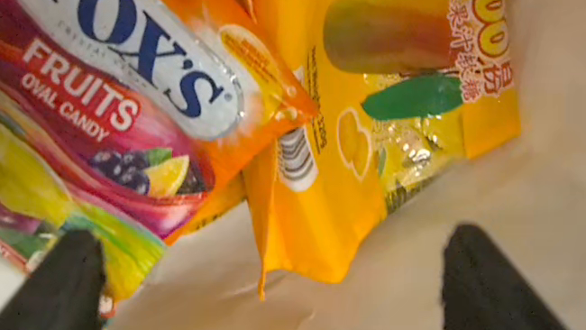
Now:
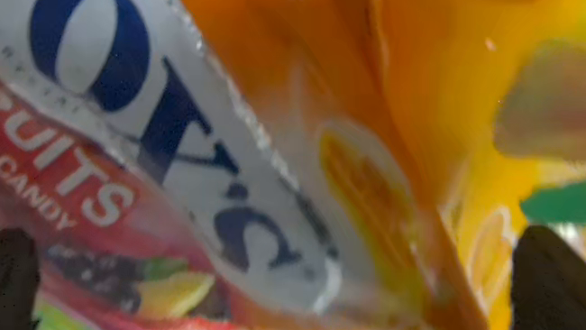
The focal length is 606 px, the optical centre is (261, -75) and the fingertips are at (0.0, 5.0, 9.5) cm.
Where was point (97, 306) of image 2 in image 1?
[125, 194]
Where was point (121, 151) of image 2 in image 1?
[128, 69]
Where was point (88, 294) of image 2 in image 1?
[119, 185]
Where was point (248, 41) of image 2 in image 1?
out of view
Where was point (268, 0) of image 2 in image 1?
out of view
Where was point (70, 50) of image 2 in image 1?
[99, 19]
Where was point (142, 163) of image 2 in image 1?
[140, 70]
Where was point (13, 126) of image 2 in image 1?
[69, 82]
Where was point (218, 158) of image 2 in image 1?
[176, 50]
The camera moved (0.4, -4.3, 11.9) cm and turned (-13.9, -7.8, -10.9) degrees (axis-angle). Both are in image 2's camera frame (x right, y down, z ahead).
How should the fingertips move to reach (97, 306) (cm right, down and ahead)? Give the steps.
In image 1: (125, 194)
Lens distortion: small
With the camera's turn undone = (125, 194) rotated by (13.9, 7.8, 10.9) degrees = (185, 9)
Shift in y = 9 - 306 = -297 px
Pixels from centre = 9 - (-75) = 84 px
Depth = (focal length · move down - pixels from centre · move ahead) / shift = (606 · (-4.3) - 84 · 11.9) / (-297) = (-2605.8 - 999.6) / (-297) = -3605.4 / (-297) = 12.1 cm
Right of the camera ≈ -3.3 cm
Down from the camera ≈ 7.1 cm
Offset = (right, down, depth) - fingertips = (-3.3, 7.1, 12.1) - (0.0, 5.0, 9.5) = (-3.3, 2.1, 2.6) cm
Would the fingertips close on that exact spot? no
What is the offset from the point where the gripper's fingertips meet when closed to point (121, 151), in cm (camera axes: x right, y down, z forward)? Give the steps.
In image 1: (128, 69)
Lens distortion: small
With the camera's turn undone = (128, 69) rotated by (13.9, 7.8, 10.9) degrees = (204, -100)
Shift in y = -100 - 151 = -251 px
Pixels from centre = -100 - (-75) = -25 px
Depth = (focal length · move down - pixels from centre · move ahead) / shift = (606 · (-4.3) - (-25) · 11.9) / (-251) = (-2605.8 - (-297.5)) / (-251) = -2308.3 / (-251) = 9.2 cm
Right of the camera ≈ -2.1 cm
Down from the camera ≈ 3.2 cm
Offset = (right, down, depth) - fingertips = (-2.1, 3.2, 9.2) - (0.0, 5.0, 9.5) = (-2.1, -1.8, -0.3) cm
Would the fingertips close on that exact spot? maybe
